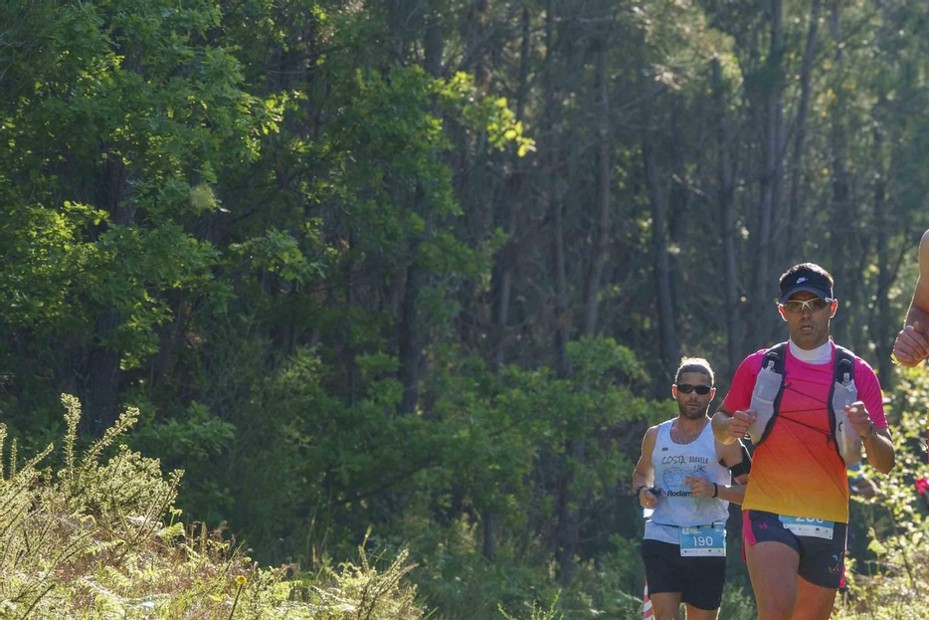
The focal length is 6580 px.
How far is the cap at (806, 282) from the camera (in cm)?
2210.0
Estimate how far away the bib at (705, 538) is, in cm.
2805.0
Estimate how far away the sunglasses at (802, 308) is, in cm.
2170.0
